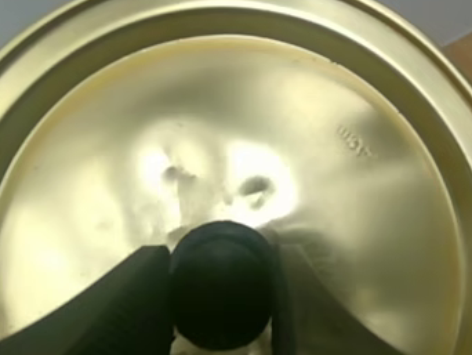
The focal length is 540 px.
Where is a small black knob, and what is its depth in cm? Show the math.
Pixel: (220, 268)
Opposite edges: (220, 221), (220, 350)
Span in the image = 350 − 221 = 129 px
Physical span ≈ 2.9 cm
Distance = focal length × physical span ÷ span in the image = 540 × 2.9 ÷ 129 = 12.1 cm
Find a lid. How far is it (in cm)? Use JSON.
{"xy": [260, 98], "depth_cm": 14.7}
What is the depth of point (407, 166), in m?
0.145
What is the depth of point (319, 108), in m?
0.147
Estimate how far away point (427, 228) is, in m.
0.142
